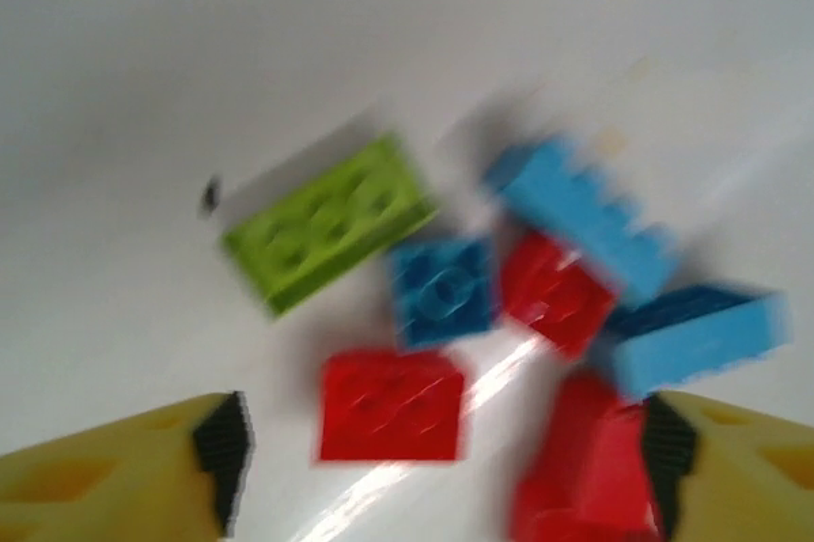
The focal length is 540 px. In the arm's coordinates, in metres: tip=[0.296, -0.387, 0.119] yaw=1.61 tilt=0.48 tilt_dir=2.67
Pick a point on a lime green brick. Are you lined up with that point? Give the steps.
Lime green brick: at (330, 228)
Going straight down, the gripper lands at: (374, 311)
Error right in the picture: about -0.015 m
Error up in the picture: about 0.030 m
Picture right, in the arm's axes = (cos(yaw), sin(yaw)) = (cos(1.61), sin(1.61)) = (-0.039, 0.999)
Picture up, in the arm's axes = (-sin(yaw), cos(yaw)) = (-0.999, -0.039)
Move = error right * picture right + error up * picture up = -0.015 * (-0.039, 0.999) + 0.030 * (-0.999, -0.039) = (-0.029, -0.016) m
New position = tip + move = (0.296, -0.387) + (-0.029, -0.016) = (0.267, -0.403) m
Distance to move = sqrt((-0.029)^2 + (-0.016)^2) = 0.033 m
Lined up (within 0.02 m)? 0.033 >= 0.02, so no
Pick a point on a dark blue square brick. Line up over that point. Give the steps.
Dark blue square brick: at (445, 290)
Going straight down, the gripper lands at: (374, 311)
Error right in the picture: about 0.020 m
Error up in the picture: about 0.009 m
Picture right, in the arm's axes = (cos(yaw), sin(yaw)) = (cos(1.61), sin(1.61)) = (-0.039, 0.999)
Picture up, in the arm's axes = (-sin(yaw), cos(yaw)) = (-0.999, -0.039)
Move = error right * picture right + error up * picture up = 0.020 * (-0.039, 0.999) + 0.009 * (-0.999, -0.039) = (-0.010, 0.020) m
New position = tip + move = (0.296, -0.387) + (-0.010, 0.020) = (0.286, -0.367) m
Distance to move = sqrt((-0.010)^2 + 0.020^2) = 0.022 m
Already lined up (within 0.02 m)? 0.022 >= 0.02, so no
